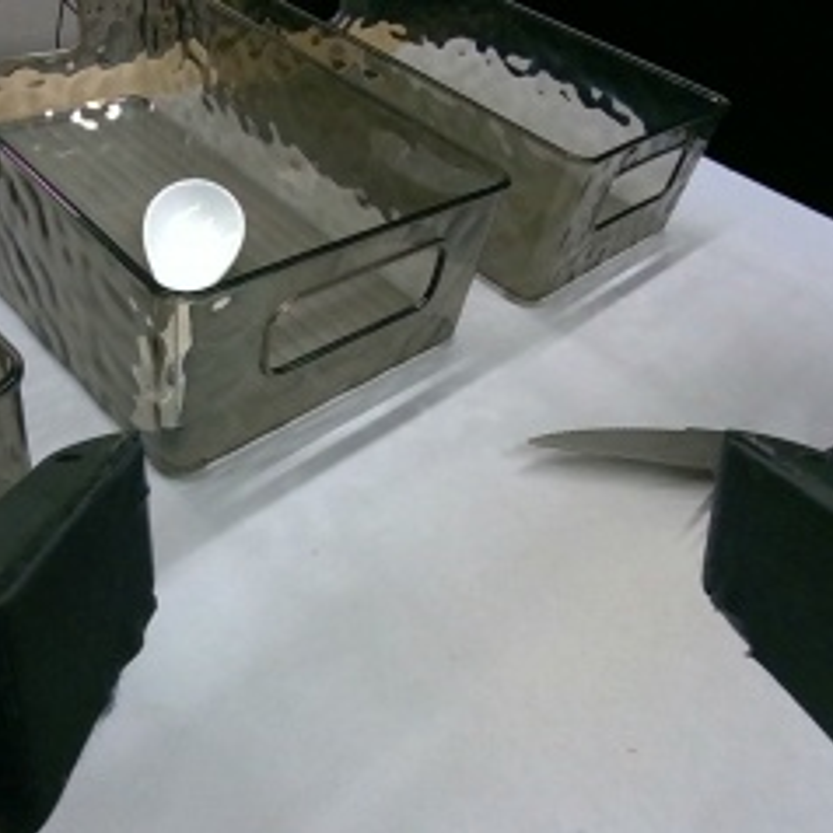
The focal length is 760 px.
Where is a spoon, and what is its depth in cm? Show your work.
Location: (194, 215)
Opposite edges: (145, 234), (243, 234)
Size in the image = 243 - 145 = 98 px
True size ≈ 4.1 cm
Distance = focal length · true size / size in the image = 760 · 4.1 / 98 = 31.8 cm
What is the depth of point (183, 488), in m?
0.251
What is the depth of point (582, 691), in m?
0.225
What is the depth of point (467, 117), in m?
0.337
